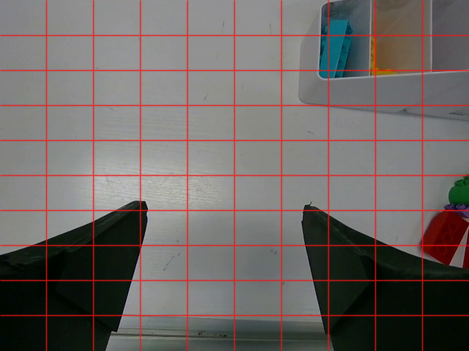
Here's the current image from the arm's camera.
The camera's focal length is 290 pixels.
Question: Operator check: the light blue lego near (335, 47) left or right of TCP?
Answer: Right.

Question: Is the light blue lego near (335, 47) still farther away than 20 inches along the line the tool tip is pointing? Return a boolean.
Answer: False

